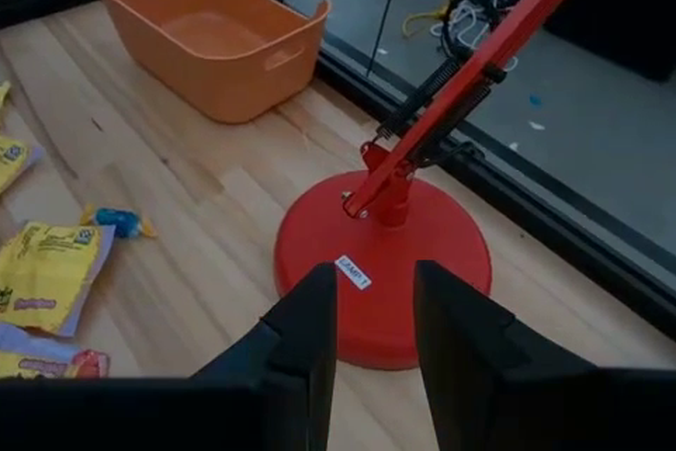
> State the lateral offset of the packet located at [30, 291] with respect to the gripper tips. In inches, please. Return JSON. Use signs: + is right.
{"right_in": -7.6}
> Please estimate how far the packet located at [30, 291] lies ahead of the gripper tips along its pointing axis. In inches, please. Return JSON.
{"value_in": 5.9}
